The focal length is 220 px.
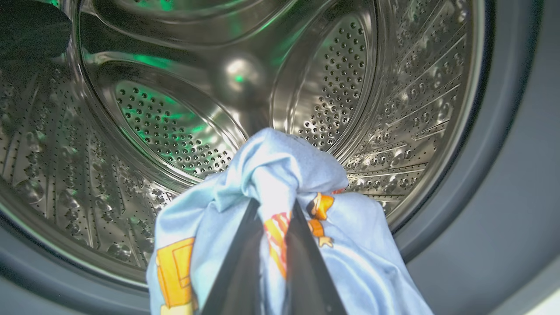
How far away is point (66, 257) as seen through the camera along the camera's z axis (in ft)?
0.547

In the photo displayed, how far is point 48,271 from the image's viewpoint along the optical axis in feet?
0.461

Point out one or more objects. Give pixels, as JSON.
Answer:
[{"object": "steel drum", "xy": [166, 127]}, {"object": "grey gasket", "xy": [503, 175]}]

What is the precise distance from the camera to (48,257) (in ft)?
0.492

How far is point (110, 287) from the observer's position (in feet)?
0.547

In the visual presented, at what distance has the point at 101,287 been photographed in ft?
0.527
